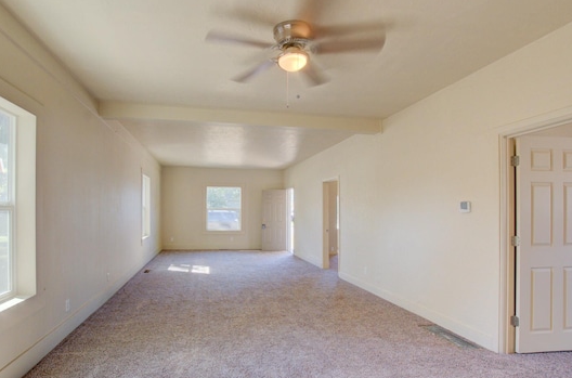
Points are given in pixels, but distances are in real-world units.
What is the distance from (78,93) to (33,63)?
0.83 m

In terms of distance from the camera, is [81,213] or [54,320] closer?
[54,320]

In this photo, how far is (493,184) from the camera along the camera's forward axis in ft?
9.99

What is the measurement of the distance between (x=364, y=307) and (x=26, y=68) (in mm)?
4131

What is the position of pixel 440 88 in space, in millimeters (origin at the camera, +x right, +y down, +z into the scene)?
(1602, -1042, 3645)

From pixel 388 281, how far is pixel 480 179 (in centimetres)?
203

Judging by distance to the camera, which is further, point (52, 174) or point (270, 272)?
point (270, 272)

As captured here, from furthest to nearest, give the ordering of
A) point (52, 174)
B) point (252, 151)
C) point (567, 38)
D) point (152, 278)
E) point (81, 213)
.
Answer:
point (252, 151) > point (152, 278) > point (81, 213) > point (52, 174) > point (567, 38)

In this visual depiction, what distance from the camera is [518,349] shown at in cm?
292

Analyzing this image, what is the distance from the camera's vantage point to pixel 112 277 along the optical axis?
4.74m

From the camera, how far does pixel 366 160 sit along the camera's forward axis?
538 cm

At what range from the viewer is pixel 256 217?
10.5m

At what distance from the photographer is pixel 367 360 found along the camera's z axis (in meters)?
2.80

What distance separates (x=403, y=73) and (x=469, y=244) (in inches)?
67.9

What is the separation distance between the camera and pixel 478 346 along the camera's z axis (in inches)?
121

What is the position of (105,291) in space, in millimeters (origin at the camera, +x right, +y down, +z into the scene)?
(-2295, 1313, 4420)

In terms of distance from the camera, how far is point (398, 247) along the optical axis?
176 inches

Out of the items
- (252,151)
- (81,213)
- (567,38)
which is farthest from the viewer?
(252,151)

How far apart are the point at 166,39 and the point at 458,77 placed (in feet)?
8.63

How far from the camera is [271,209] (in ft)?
33.5

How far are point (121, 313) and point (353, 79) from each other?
11.9 ft

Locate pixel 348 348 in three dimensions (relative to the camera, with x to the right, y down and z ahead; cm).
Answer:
(55, 141, 304)

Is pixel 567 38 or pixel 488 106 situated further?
pixel 488 106
